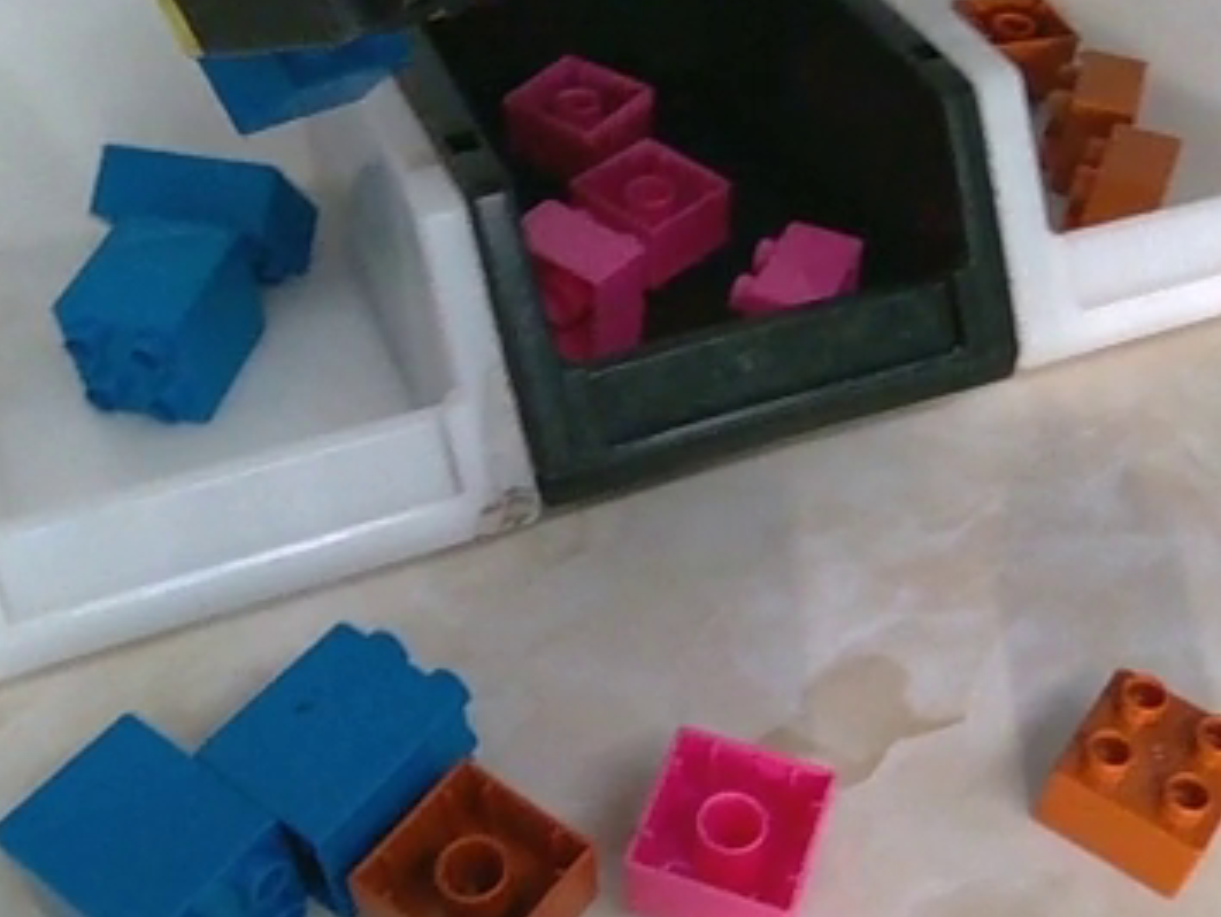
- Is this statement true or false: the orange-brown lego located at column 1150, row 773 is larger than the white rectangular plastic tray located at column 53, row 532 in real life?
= false
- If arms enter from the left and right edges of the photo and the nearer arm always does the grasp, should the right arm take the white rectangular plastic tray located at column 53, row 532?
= no
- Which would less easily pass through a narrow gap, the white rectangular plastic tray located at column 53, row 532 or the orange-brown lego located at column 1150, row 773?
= the white rectangular plastic tray
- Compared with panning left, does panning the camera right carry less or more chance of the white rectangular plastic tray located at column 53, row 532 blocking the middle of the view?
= less
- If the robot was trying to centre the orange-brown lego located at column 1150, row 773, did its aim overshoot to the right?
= no
